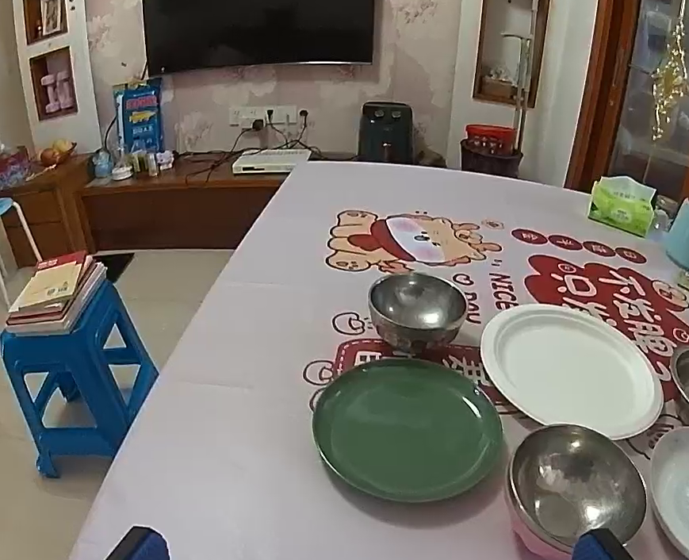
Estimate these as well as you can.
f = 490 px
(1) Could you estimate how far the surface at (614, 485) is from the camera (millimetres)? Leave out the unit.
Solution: 327
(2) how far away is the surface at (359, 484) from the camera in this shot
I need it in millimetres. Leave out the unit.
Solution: 375
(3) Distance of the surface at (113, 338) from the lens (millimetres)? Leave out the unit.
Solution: 1515
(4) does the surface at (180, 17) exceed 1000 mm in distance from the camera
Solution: Yes.
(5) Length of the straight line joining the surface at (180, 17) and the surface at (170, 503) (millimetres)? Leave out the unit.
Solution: 2305
